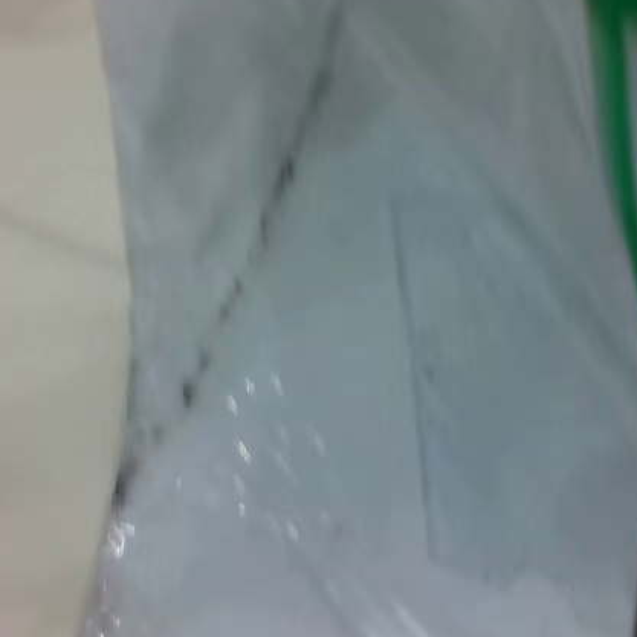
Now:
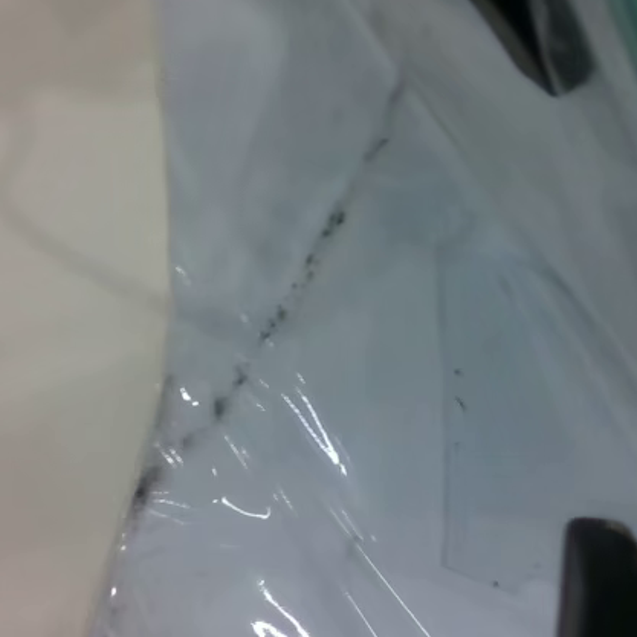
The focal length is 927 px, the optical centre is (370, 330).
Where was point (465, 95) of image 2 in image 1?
[399, 11]
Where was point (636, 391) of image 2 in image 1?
[598, 305]
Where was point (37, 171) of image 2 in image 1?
out of view
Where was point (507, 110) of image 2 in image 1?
[445, 23]
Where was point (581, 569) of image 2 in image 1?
on the gripper
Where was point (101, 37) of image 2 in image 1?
out of view
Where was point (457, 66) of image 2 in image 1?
out of view
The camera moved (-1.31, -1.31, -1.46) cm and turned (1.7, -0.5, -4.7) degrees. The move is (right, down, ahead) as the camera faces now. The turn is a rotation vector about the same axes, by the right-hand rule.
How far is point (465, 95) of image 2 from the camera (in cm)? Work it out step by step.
In image 1: (399, 11)
Lens distortion: small
Without the rotation = (399, 11) rotated by (-1.7, 0.5, 4.7) degrees = (431, 45)
Parallax in y = 45 − 95 = -50 px
Pixels from centre = 45 − 330 = -285 px
Depth = (focal length × move down − pixels from centre × move ahead) / parallax = (927 × (-1.31) − (-285) × (-1.46)) / (-50) = (-1214.37 − 416.1) / (-50) = -1630.47 / (-50) = 32.6 cm
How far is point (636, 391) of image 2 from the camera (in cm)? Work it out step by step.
In image 1: (598, 305)
Lens distortion: small
Without the rotation = (598, 305) rotated by (-1.7, 0.5, 4.7) degrees = (607, 352)
Parallax in y = 352 − 391 = -39 px
Pixels from centre = 352 − 330 = 22 px
Depth = (focal length × move down − pixels from centre × move ahead) / parallax = (927 × (-1.31) − 22 × (-1.46)) / (-39) = (-1214.37 − (-32.12)) / (-39) = -1182.25 / (-39) = 30.3 cm
